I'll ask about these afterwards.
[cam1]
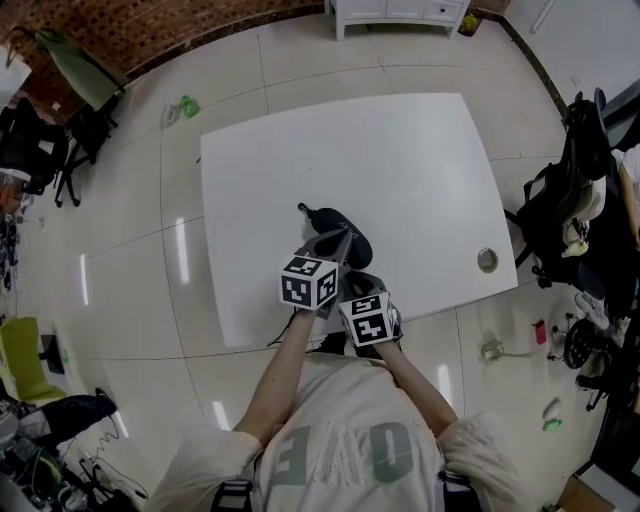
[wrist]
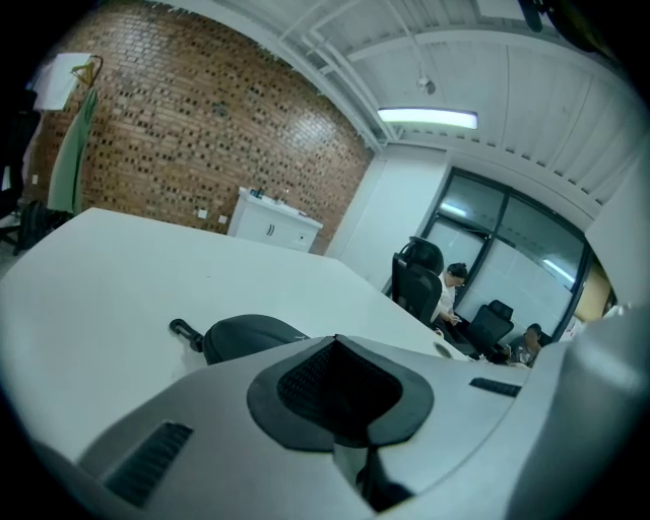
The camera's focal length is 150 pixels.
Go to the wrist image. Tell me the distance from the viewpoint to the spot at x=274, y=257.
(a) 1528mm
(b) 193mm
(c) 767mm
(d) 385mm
(d)

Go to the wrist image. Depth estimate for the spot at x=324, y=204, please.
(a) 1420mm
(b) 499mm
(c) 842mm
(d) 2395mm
(d)

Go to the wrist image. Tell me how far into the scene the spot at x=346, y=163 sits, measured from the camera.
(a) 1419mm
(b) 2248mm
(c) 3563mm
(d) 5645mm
(b)

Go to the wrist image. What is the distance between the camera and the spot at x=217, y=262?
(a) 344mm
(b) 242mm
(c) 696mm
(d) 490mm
(b)

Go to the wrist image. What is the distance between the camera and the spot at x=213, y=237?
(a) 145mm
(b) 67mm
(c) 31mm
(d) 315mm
(d)

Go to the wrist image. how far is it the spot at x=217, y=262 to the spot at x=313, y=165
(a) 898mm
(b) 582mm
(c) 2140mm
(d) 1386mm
(c)

